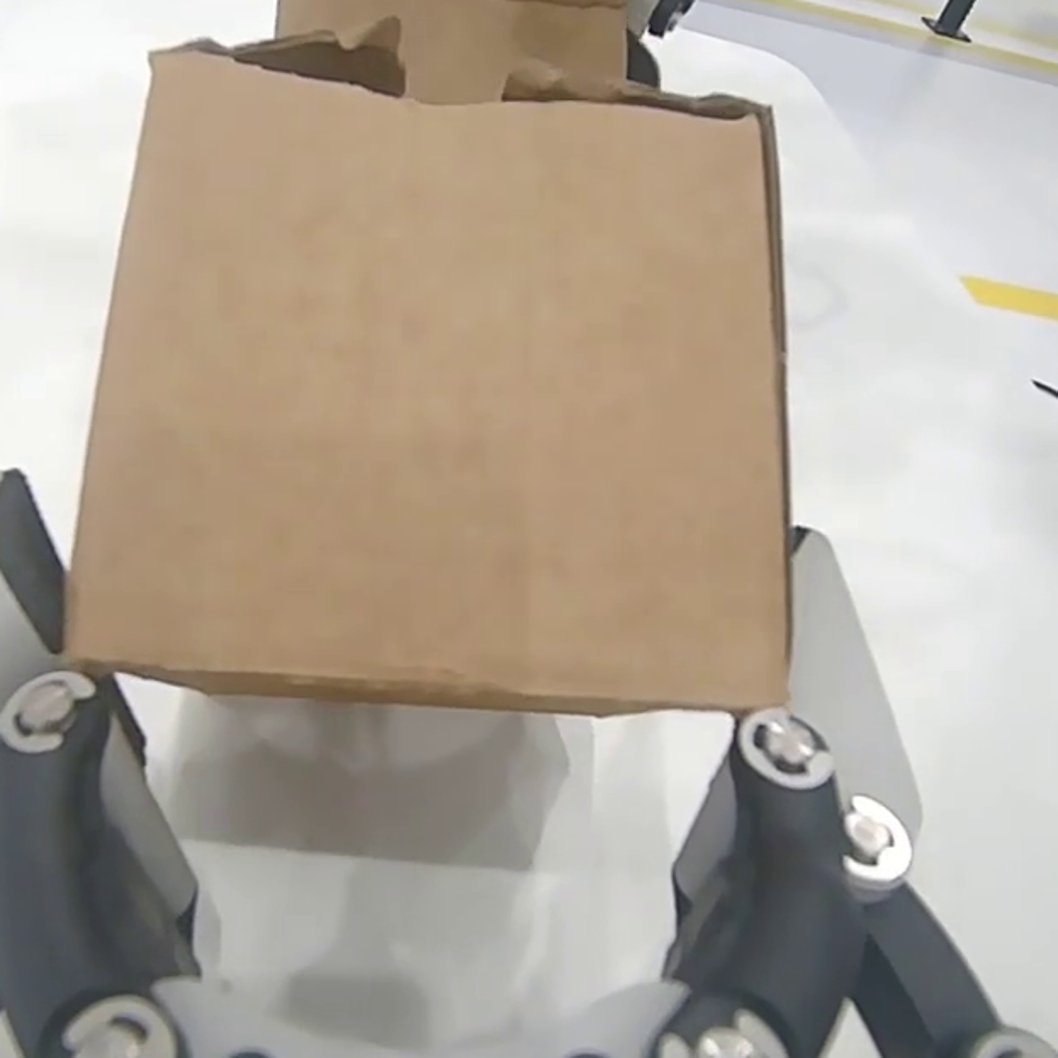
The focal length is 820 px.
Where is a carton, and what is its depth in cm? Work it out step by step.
Pixel: (437, 376)
Edge pixels: (118, 268), (780, 306)
Apparent size = sqrt((780 - 118)^2 + (306 - 268)^2) = 663 px
Actual size ≈ 8.3 cm
Distance = focal length * actual size / apparent size = 820 * 8.3 / 663 = 10.3 cm
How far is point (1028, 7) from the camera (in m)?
2.727
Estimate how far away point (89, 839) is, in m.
0.078
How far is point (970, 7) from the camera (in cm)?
268.4
